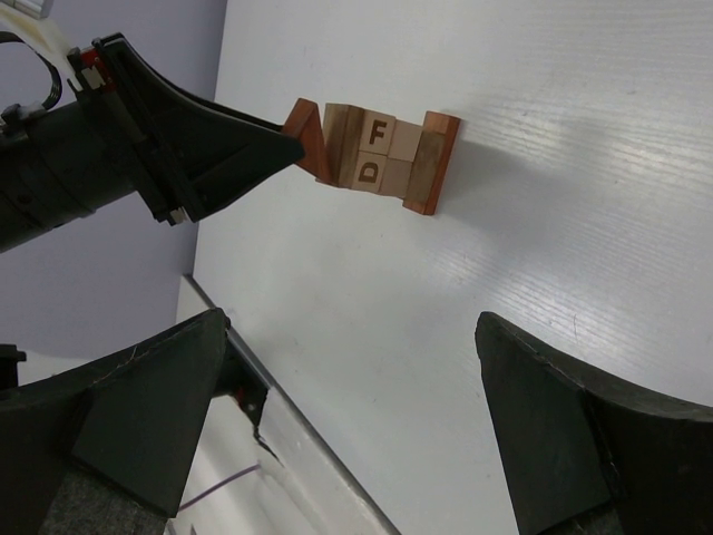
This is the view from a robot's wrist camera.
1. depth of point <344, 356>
51.9 cm.
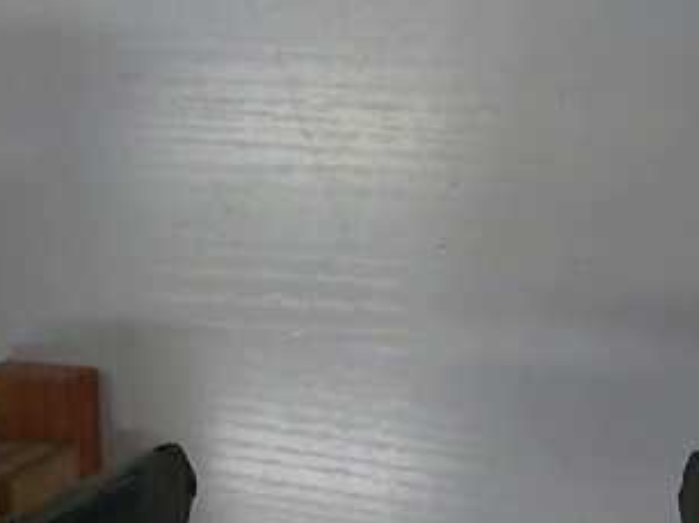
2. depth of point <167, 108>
24.7 cm.
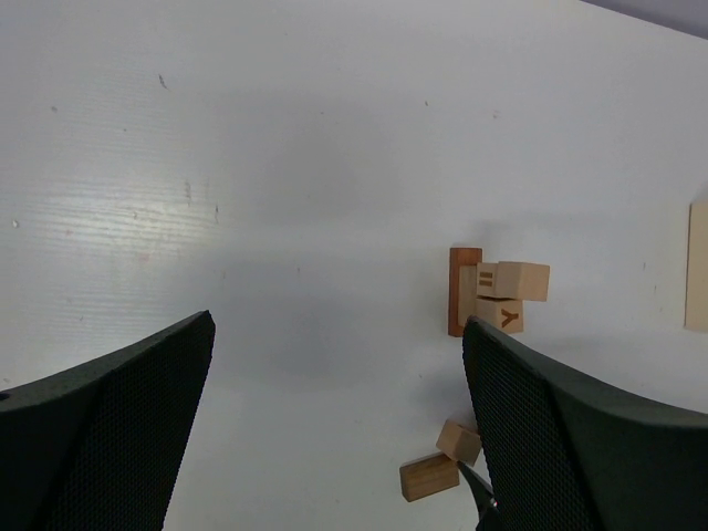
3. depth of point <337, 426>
40.7 cm.
